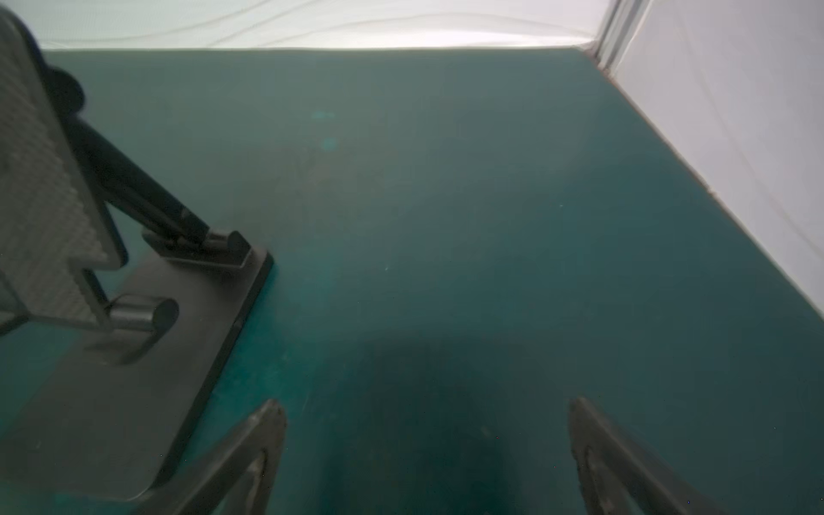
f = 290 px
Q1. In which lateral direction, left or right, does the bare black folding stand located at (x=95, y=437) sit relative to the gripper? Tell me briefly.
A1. Easy: left.

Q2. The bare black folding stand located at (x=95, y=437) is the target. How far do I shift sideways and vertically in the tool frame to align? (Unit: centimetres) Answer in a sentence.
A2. Shift 13.8 cm to the left and 3.5 cm down.

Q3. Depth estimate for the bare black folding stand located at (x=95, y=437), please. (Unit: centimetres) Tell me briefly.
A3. Roughly 12.3 cm from the viewpoint.

